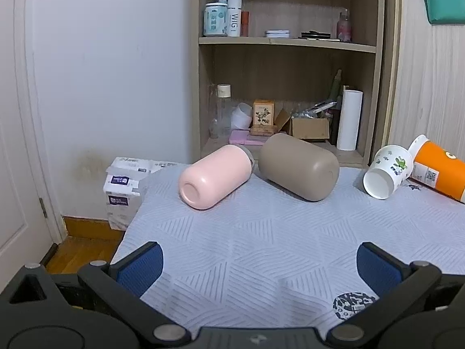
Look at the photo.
Question: To bring the pink cup located at [214, 178] to the white paper cup located at [387, 172], is the motion to the right or to the left in the image?
Answer: Right.

Question: For a robot that picked up the orange paper cup located at [444, 170], which way would it carry it to reach the pink cup located at [214, 178], left or right in the frame?
Answer: Left.

Question: Is the pink cup located at [214, 178] broader than 2 in? True or false?
Answer: True.

